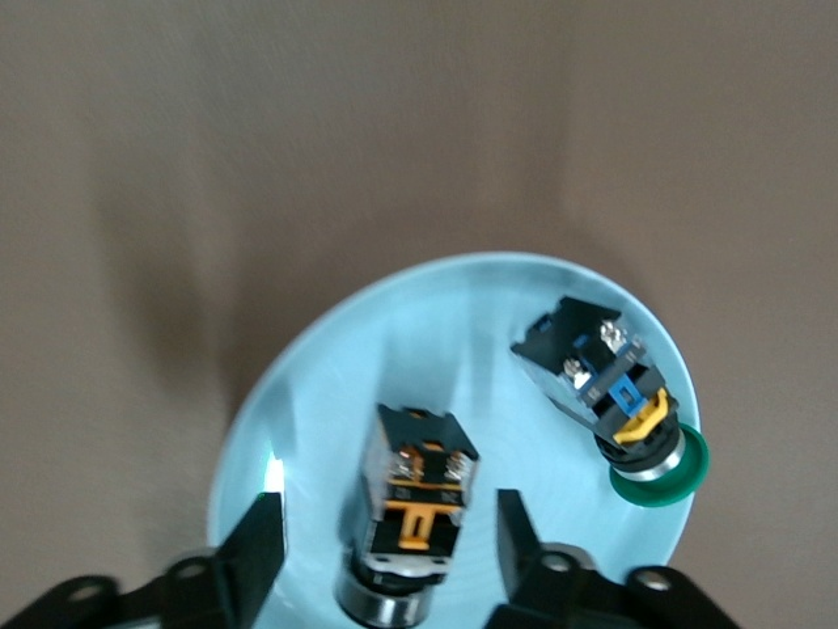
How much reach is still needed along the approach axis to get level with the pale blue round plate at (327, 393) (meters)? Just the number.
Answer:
0.011
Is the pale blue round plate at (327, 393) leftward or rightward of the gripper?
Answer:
left
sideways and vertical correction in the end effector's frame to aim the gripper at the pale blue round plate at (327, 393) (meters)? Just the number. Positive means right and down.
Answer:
[-0.022, -0.036]
